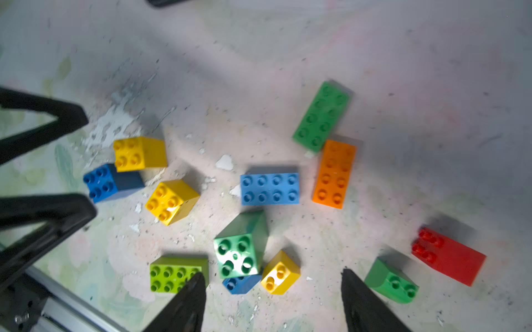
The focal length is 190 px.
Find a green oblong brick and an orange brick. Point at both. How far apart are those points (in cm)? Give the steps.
Green oblong brick: pixel (322, 115), depth ≈ 19.5 cm
Orange brick: pixel (334, 173), depth ≈ 19.6 cm
Difference across the image ≈ 5.8 cm
Depth difference = 19.6 - 19.5 = 0.1 cm
Distance = sqrt(difference across the image^2 + depth difference^2) = sqrt(5.8^2 + 0.1^2) = 5.8 cm
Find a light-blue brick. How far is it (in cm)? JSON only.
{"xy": [270, 189], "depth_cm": 20.4}
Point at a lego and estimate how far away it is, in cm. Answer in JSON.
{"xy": [239, 249], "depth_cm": 14.5}
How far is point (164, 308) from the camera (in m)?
0.071
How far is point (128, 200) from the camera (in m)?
0.241
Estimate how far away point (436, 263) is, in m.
0.179
